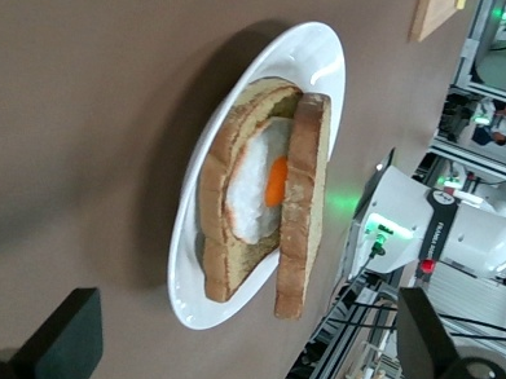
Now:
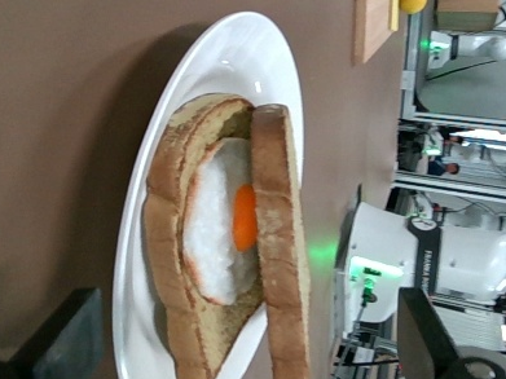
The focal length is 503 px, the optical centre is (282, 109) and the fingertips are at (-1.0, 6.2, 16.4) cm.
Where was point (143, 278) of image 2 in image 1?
[193, 213]
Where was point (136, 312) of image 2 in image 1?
[184, 236]
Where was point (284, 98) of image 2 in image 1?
[329, 89]
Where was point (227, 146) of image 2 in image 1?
[273, 124]
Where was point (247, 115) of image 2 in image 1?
[295, 100]
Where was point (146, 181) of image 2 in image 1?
[208, 146]
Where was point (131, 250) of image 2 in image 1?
[189, 193]
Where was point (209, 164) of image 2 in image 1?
[256, 139]
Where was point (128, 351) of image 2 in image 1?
[177, 261]
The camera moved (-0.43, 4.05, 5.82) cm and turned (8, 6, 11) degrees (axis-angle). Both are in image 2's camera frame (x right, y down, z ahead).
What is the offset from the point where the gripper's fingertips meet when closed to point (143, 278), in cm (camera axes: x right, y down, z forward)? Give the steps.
Match in image 1: (193, 213)
Lens distortion: small
Without the rotation = (193, 213) rotated by (-8, -6, -11) degrees = (163, 314)
Shift in y = 314 - 278 = 36 px
Pixels from centre = 314 - 109 = 205 px
Depth = (focal length · move down - pixels from centre · move ahead) / shift = (503 · 4.05 - 205 · 5.82) / 36 = (2037.15 - 1193.1) / 36 = 844.05 / 36 = 23.4 cm
Right of the camera = (x - centre x) · depth / focal length = (143 - 282) · 23.4 / 503 = -6.5 cm
Down from the camera = (y - centre y) · depth / focal length = (278 - 109) · 23.4 / 503 = 7.9 cm
From the fingertips = (right, down, depth) - fingertips = (-6.5, 7.9, 23.4) - (-1.0, 6.2, 16.4) = (-5.5, 1.7, 7.0) cm
If I closed now, would that point be between the fingertips? no
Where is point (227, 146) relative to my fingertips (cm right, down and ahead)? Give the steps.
Match in image 1: (273, 124)
Lens distortion: small
Without the rotation = (273, 124) rotated by (-8, -6, -11) degrees = (230, 202)
Shift in y = 202 - 146 = 56 px
Pixels from centre = 202 - 109 = 93 px
Depth = (focal length · move down - pixels from centre · move ahead) / shift = (503 · 4.05 - 93 · 5.82) / 56 = (2037.15 - 541.26) / 56 = 1495.89 / 56 = 26.7 cm
Right of the camera = (x - centre x) · depth / focal length = (227 - 282) · 26.7 / 503 = -2.9 cm
Down from the camera = (y - centre y) · depth / focal length = (146 - 109) · 26.7 / 503 = 2.0 cm
From the fingertips = (right, down, depth) - fingertips = (-2.9, 2.0, 26.7) - (-1.0, 6.2, 16.4) = (-1.9, -4.2, 10.3) cm
If I closed now, would that point be between the fingertips? no
